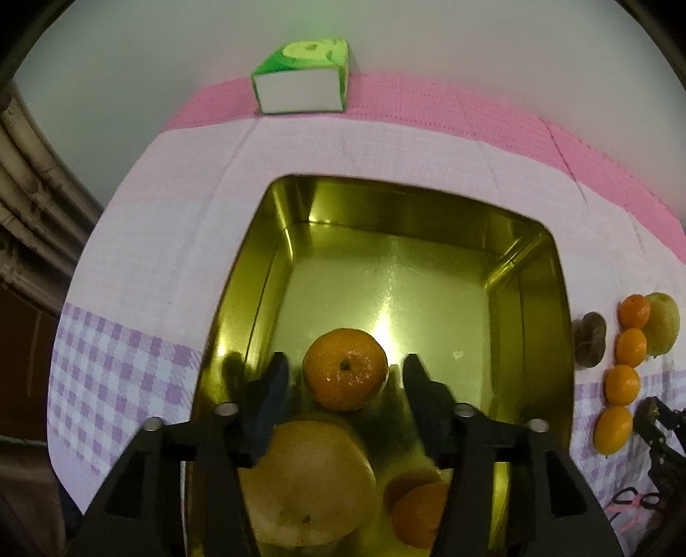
Operator: Depth reading at the mandarin near [345, 369] (cm)? Return JSON.
Robot: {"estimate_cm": 11.1}
Operator: Is the green tissue box near [300, 82] farther from the camera than the spot at [191, 324], or is it the other way around? Return JSON.
Robot: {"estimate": "green tissue box near [300, 82]"}
Operator: is the gold tin near [386, 223] closer than 34cm to the camera
Return JSON.
Robot: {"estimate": true}
Operator: Does the yellow pear near [309, 480] appear closer to the camera than the spot at [361, 281] in this picture? Return JSON.
Robot: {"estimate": true}
Operator: what depth is the spot at [305, 471] at
Use cm. Return JSON.
Robot: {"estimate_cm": 8.4}
Operator: Camera-wise, the spot at [429, 396] or the spot at [365, 183], which is closer? Return JSON.
Robot: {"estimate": "spot at [429, 396]"}
Operator: Of the two, the spot at [345, 330] and the spot at [482, 425], which is closest to the camera? Return JSON.
Robot: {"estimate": "spot at [482, 425]"}
